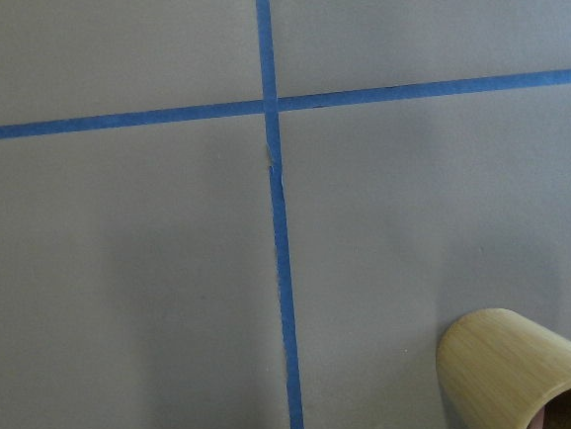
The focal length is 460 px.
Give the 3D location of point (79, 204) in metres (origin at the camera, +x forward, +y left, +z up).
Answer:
(0.346, 0.155, 0.008)

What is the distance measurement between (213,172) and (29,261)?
157 mm

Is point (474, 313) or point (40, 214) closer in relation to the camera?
point (474, 313)

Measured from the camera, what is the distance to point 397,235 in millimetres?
333

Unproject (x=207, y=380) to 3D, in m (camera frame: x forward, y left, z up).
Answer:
(0.342, 0.058, -0.123)

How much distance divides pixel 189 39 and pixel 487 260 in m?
0.273

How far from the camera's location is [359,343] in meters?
0.335

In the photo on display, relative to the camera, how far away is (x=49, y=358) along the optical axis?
1.146ft

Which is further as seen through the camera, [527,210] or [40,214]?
[40,214]

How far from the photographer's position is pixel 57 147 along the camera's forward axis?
34.7 cm

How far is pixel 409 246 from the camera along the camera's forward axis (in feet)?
1.090

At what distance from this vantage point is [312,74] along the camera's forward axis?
1.100 feet

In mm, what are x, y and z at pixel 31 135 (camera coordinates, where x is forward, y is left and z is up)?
(348, 193, 60)

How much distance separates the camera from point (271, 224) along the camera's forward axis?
0.338m

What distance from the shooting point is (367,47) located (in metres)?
0.333

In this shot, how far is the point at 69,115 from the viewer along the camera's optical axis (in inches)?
13.63

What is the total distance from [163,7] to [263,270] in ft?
0.689

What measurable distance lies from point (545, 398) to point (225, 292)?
213 millimetres

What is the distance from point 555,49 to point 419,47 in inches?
3.83

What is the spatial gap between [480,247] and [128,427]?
0.293 meters
